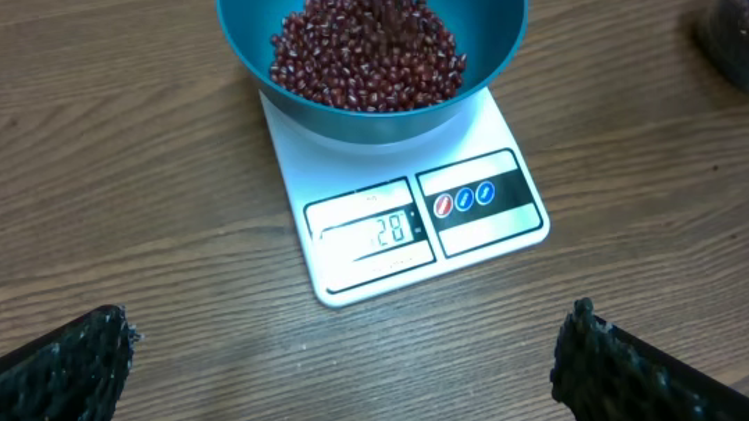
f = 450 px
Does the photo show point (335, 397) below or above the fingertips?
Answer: Below.
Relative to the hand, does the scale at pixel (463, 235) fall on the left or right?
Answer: Right.
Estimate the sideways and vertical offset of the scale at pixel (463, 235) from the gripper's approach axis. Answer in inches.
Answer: Right by 2.7 inches / down by 3.3 inches.
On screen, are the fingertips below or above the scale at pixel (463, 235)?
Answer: Below.
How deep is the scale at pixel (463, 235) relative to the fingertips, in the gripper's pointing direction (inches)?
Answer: Approximately 6.3 inches.
